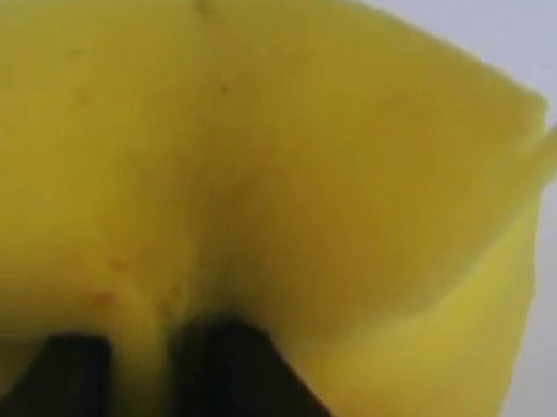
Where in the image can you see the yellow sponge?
[187, 138]

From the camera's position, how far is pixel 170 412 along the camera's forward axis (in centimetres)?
10.7

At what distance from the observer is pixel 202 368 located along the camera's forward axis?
11.3 centimetres

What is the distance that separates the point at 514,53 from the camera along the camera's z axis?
0.546 ft

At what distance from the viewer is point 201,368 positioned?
11.4 cm
